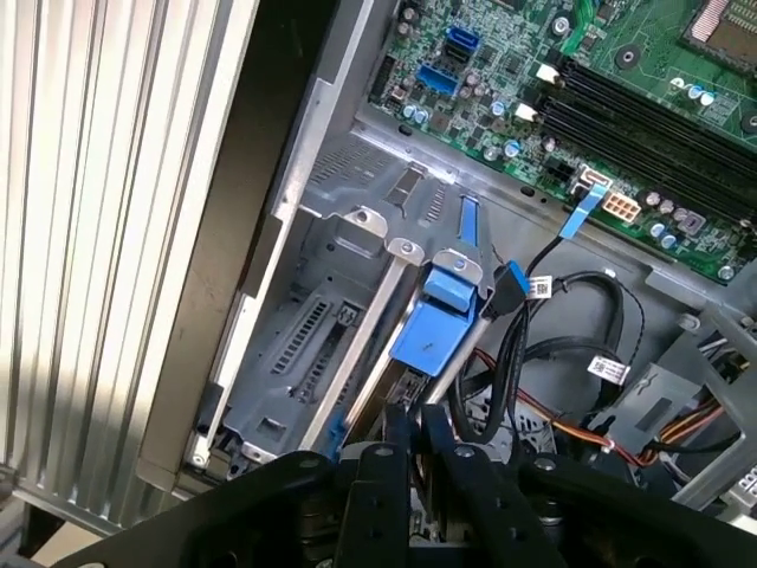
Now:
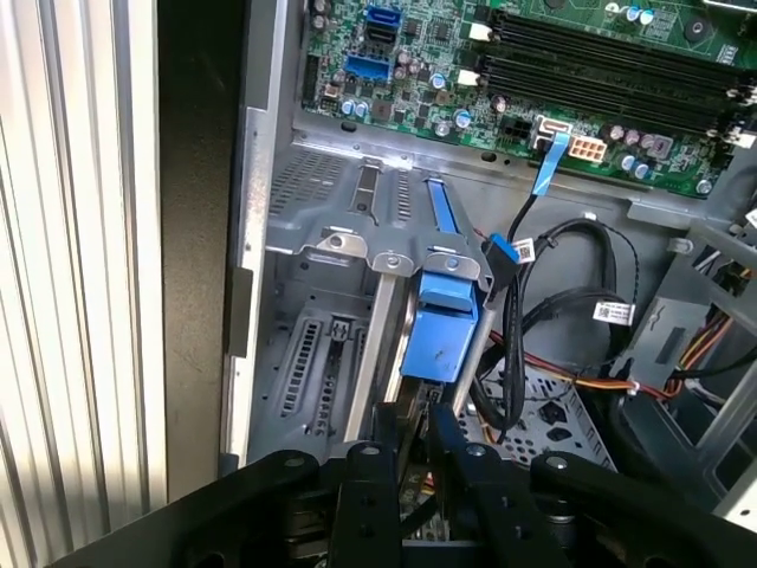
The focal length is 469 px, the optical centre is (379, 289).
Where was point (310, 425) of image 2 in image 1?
[294, 389]
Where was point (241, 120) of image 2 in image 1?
[309, 87]
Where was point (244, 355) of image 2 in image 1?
[254, 296]
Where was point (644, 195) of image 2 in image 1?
[666, 266]
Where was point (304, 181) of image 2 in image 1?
[350, 165]
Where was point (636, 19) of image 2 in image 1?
[697, 98]
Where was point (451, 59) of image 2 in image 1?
[515, 92]
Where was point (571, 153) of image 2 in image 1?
[605, 207]
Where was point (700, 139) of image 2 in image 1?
[733, 226]
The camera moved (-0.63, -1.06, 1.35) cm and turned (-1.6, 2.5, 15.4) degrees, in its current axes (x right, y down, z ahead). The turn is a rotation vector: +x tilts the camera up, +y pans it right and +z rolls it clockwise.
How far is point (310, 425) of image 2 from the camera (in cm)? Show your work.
Match in image 1: (294, 389)
Lens distortion: small
Without the rotation = (294, 389) rotated by (1.6, -2.5, -15.4) degrees = (302, 398)
Shift in y = 398 - 425 = -27 px
Pixels from centre = 398 - 289 = 109 px
Depth = (focal length * move down - pixels from centre * move ahead) / shift = (469 * (-1.06) - 109 * 1.35) / (-27) = (-497.14 - 147.15) / (-27) = -644.29 / (-27) = 23.9 cm
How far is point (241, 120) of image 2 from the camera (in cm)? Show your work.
Match in image 1: (309, 87)
Lens distortion: small
Without the rotation = (309, 87) rotated by (1.6, -2.5, -15.4) degrees = (233, 99)
Shift in y = 99 - 120 = -21 px
Pixels from centre = 99 - 289 = -190 px
Depth = (focal length * move down - pixels from centre * move ahead) / shift = (469 * (-1.06) - (-190) * 1.35) / (-21) = (-497.14 - (-256.5)) / (-21) = -240.64 / (-21) = 11.5 cm
